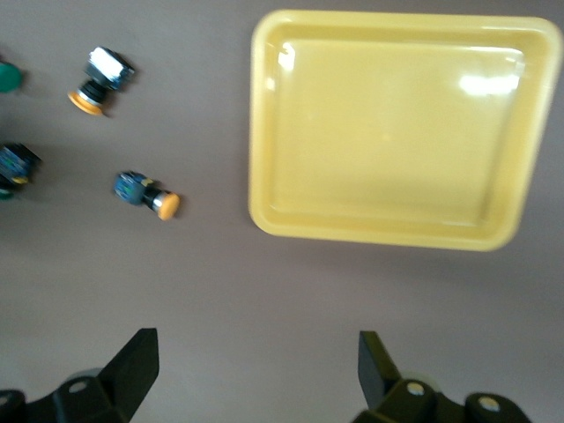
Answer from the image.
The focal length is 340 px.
(1) How much distance separates the camera from the spot at (511, 28)? Roughly is fine.
Solution: Approx. 0.36 m
(2) Of the two, the spot at (498, 32) and the spot at (15, 291), which is closest to the camera?
Solution: The spot at (498, 32)
(3) What's the distance to the spot at (97, 364) from the camera position? Roughly is fine.
Solution: Approx. 0.58 m
(4) camera to the spot at (365, 134) distance pls
Roughly is fine.
Solution: Approx. 0.43 m
(5) How much distance separates the camera from the spot at (474, 324)? Roughly is fine.
Solution: Approx. 0.49 m
